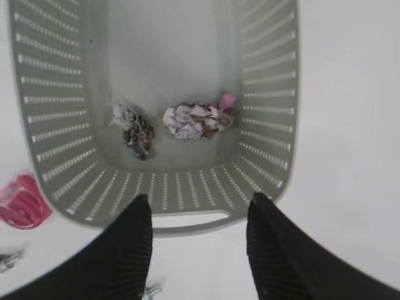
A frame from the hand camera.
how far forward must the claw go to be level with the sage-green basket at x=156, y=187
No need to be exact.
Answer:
10 centimeters
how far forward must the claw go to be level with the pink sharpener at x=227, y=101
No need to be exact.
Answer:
14 centimeters
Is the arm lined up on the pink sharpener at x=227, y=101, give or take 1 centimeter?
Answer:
no
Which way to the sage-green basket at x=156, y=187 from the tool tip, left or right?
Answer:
left
